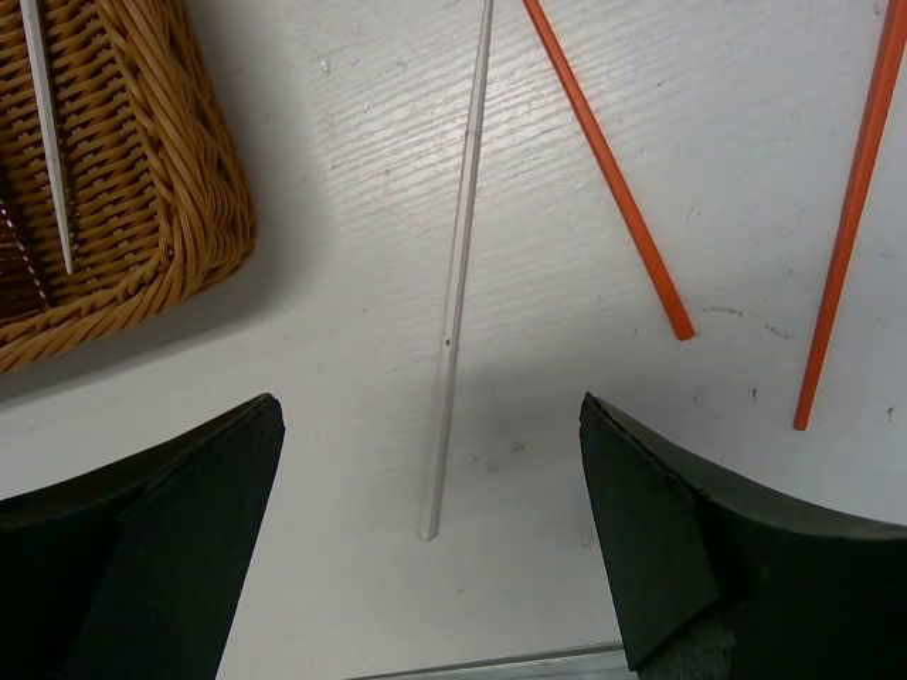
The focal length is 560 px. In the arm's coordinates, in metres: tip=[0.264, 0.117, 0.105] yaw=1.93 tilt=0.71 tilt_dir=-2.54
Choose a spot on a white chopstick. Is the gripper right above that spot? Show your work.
White chopstick: pixel (457, 284)
Spot straight below the gripper: (484, 345)
Gap right in the image ~ -0.013 m
Gap up in the image ~ 0.026 m
Image right, in the arm's axes = (cos(yaw), sin(yaw)) = (cos(1.93), sin(1.93)) = (-0.352, 0.936)
Image up, in the arm's axes = (-sin(yaw), cos(yaw)) = (-0.936, -0.352)
Move = gap right * image right + gap up * image up = -0.013 * (-0.352, 0.936) + 0.026 * (-0.936, -0.352) = (-0.020, -0.021) m
Goal = tip + move = (0.264, 0.117) + (-0.020, -0.021) = (0.244, 0.096) m
Distance to move = sqrt((-0.020)**2 + (-0.021)**2) = 0.029 m
Lined up (within 0.02 m)? 0.029 >= 0.02, so no
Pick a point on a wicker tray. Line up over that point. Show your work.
Wicker tray: pixel (170, 184)
Spot straight below the gripper: (484, 345)
Gap right in the image ~ -0.099 m
Gap up in the image ~ 0.063 m
Image right, in the arm's axes = (cos(yaw), sin(yaw)) = (cos(1.93), sin(1.93)) = (-0.352, 0.936)
Image up, in the arm's axes = (-sin(yaw), cos(yaw)) = (-0.936, -0.352)
Move = gap right * image right + gap up * image up = -0.099 * (-0.352, 0.936) + 0.063 * (-0.936, -0.352) = (-0.024, -0.115) m
Goal = tip + move = (0.264, 0.117) + (-0.024, -0.115) = (0.240, 0.002) m
Distance to move = sqrt((-0.024)**2 + (-0.115)**2) = 0.117 m
Lined up to begin with (within 0.02 m)? 0.117 >= 0.02, so no
